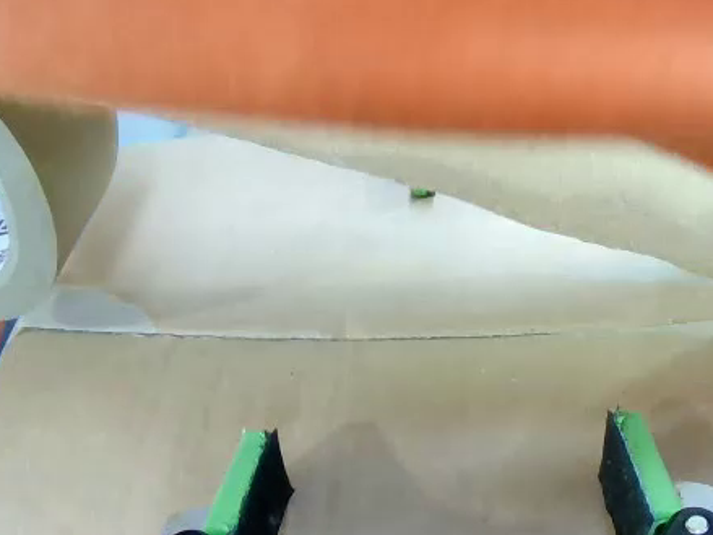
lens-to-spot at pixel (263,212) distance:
39 cm.
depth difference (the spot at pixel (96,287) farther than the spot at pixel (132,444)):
9 cm.
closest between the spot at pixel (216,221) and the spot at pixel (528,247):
The spot at pixel (528,247).
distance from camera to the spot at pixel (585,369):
27 cm.
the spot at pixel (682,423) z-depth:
24 cm.
